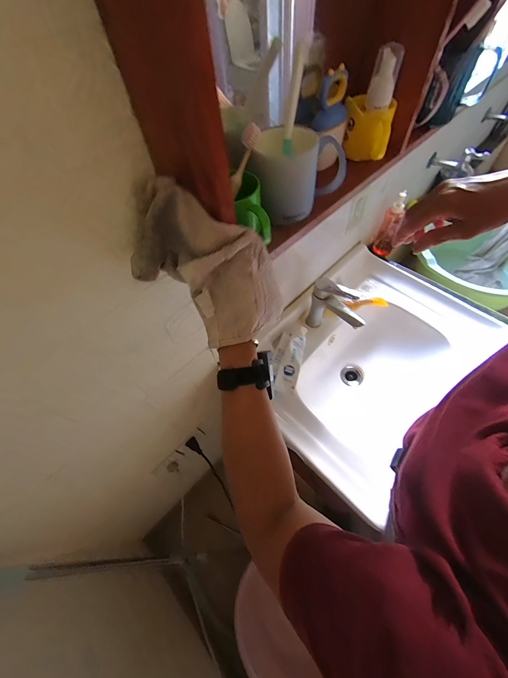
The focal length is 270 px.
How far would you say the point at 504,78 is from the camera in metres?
0.917

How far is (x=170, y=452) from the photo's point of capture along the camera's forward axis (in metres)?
0.768

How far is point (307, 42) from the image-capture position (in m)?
0.409

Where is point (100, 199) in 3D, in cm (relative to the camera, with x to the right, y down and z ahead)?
(-15.4, -14.1, 27.3)

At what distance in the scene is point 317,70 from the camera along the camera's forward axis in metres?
0.386

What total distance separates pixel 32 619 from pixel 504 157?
223.0 cm

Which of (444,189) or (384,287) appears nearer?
(444,189)

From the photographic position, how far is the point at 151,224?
0.873ft

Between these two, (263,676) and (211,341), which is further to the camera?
(263,676)

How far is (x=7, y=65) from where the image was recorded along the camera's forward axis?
0.620 feet

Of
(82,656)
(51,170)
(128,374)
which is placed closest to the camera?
(51,170)

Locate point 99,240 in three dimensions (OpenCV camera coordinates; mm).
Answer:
(-170, -109, 298)

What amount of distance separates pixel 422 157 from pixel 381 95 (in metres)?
0.666

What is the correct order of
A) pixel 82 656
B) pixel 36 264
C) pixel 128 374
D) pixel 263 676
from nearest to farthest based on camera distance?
1. pixel 36 264
2. pixel 128 374
3. pixel 82 656
4. pixel 263 676

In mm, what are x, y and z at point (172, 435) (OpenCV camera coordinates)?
(-224, 265, 742)

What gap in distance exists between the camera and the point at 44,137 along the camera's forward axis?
0.224 metres

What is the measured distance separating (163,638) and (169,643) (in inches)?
0.88

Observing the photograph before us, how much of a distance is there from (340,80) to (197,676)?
125.0 centimetres

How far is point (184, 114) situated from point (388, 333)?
0.715m

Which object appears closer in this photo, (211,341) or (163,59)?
(163,59)

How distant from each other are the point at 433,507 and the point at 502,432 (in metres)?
0.075

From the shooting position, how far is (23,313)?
314mm

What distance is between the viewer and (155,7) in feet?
0.534
